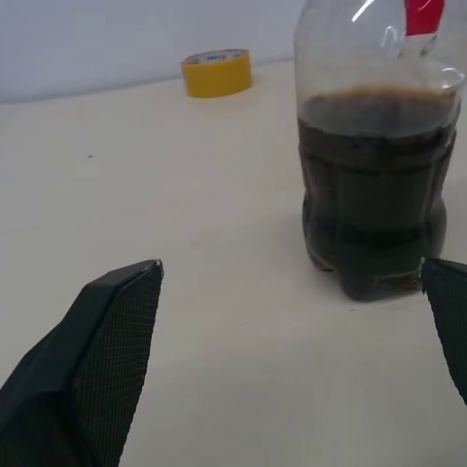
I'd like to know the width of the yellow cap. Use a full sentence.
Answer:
Edge to edge, the yellow cap spans 7.9 centimeters.
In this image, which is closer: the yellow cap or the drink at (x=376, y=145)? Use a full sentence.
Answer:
Looking at the yellow cap and the drink at (x=376, y=145), the camera sits closer to the drink.
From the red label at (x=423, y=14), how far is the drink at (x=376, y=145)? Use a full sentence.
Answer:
Between the red label at (x=423, y=14) and the drink at (x=376, y=145), the distance is 4.3 centimeters.
